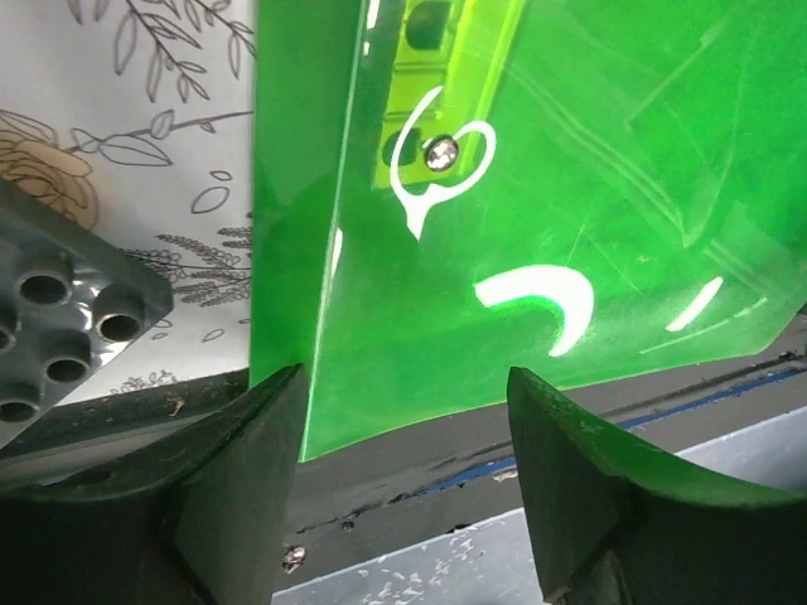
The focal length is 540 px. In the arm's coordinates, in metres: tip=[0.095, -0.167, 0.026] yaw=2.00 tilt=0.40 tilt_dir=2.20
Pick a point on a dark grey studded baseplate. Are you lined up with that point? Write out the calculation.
Dark grey studded baseplate: pixel (15, 301)
Spot straight below the gripper: (383, 332)
Error right in the picture ≈ -0.076 m
Error up in the picture ≈ 0.047 m
Picture right, in the arm's axes = (cos(yaw), sin(yaw)) = (cos(2.00), sin(2.00)) = (-0.416, 0.909)
Picture up, in the arm's axes = (-sin(yaw), cos(yaw)) = (-0.909, -0.416)
Move = error right × picture right + error up × picture up = -0.076 × (-0.416, 0.909) + 0.047 × (-0.909, -0.416) = (-0.011, -0.089) m
New position = tip + move = (0.095, -0.167) + (-0.011, -0.089) = (0.084, -0.256) m
Distance to move = √((-0.011)² + (-0.089)²) = 0.090 m
Lined up (within 0.02 m)? 0.090 ≥ 0.02, so no
